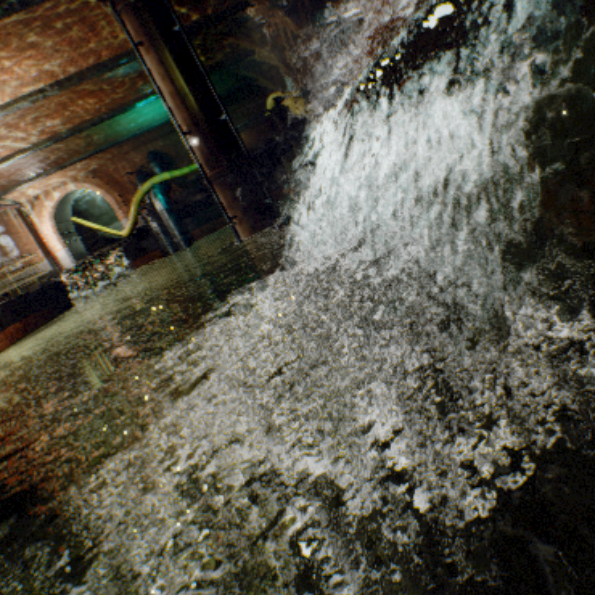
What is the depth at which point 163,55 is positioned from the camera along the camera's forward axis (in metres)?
11.4

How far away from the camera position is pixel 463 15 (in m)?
5.78

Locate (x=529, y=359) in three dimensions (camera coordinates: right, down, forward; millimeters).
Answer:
(1833, 482, 3912)

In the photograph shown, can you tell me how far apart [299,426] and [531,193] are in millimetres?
9693

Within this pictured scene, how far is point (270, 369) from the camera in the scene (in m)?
16.1

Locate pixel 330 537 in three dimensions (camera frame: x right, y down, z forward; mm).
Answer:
(550, 3409, 7979)

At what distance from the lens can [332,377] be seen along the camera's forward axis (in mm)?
12668

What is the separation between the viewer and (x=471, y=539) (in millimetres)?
5879

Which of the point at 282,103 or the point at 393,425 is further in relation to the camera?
the point at 282,103

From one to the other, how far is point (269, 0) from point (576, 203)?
1322 centimetres

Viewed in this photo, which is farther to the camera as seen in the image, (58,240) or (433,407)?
(58,240)

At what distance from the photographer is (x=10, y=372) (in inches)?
657

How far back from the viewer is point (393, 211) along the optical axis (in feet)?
16.8

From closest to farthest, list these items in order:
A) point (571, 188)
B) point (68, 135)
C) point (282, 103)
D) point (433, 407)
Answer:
1. point (571, 188)
2. point (433, 407)
3. point (282, 103)
4. point (68, 135)

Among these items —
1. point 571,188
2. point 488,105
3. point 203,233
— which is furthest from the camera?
point 203,233

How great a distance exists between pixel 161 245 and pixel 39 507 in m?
14.5

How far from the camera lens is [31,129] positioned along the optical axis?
692 inches

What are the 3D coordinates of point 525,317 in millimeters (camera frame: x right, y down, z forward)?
(1705, 149, 3684)

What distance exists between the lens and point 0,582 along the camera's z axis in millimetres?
11596

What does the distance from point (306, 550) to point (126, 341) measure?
22.0m

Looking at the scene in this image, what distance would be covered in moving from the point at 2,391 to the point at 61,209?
1886cm

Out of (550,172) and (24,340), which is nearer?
(550,172)

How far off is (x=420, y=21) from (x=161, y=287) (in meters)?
22.4
